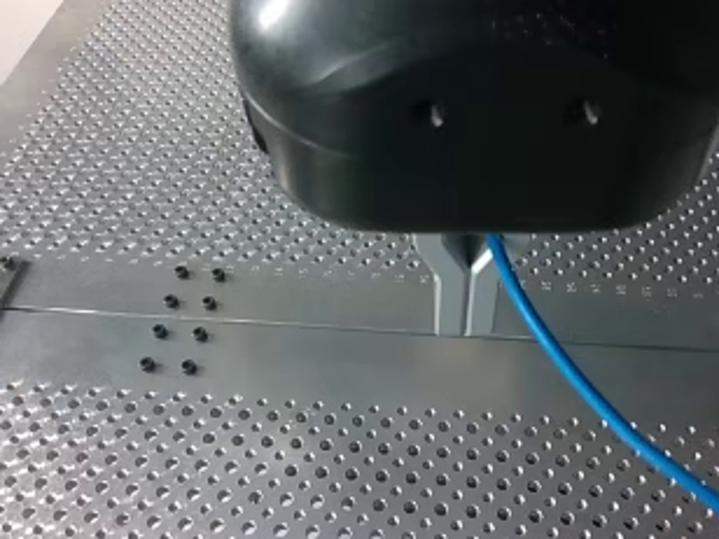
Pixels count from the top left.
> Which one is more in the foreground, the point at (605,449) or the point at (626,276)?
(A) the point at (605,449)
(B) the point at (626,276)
(A) the point at (605,449)
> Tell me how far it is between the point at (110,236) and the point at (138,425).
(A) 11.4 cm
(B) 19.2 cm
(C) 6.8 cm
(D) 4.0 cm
(B) 19.2 cm
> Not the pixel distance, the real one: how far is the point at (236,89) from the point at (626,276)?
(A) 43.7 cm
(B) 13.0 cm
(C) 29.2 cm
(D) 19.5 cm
(A) 43.7 cm
